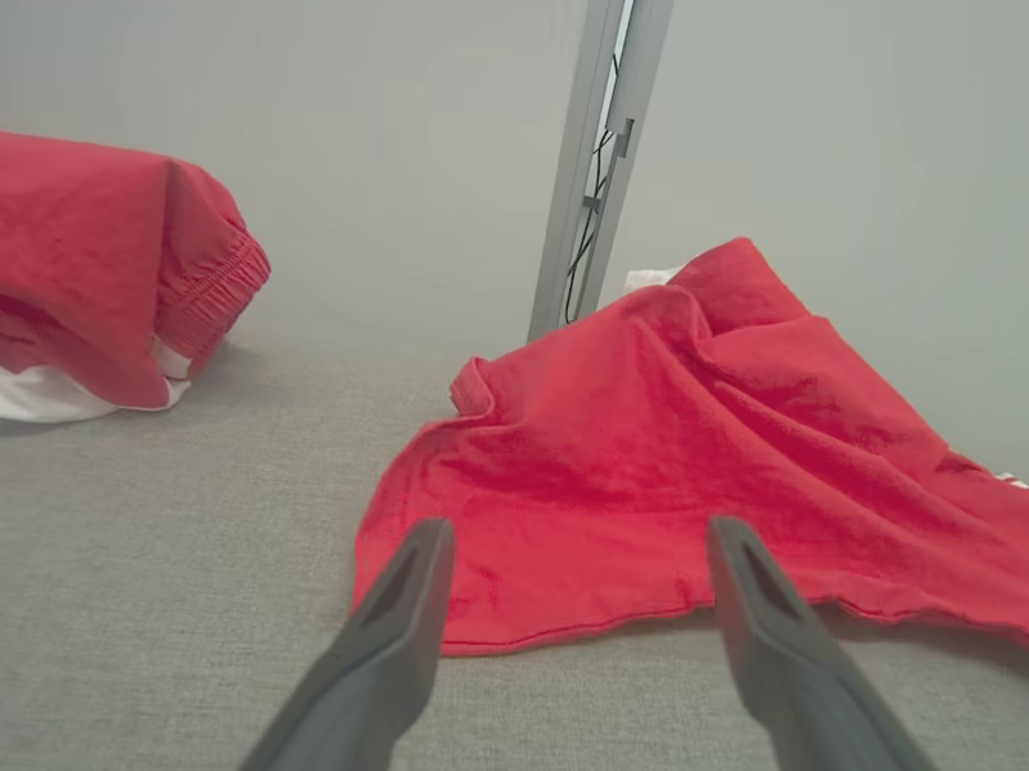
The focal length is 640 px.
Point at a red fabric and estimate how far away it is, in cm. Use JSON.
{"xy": [32, 249], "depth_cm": 22.0}
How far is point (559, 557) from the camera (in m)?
0.242
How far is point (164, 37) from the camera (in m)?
0.508
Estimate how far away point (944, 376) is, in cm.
78.8
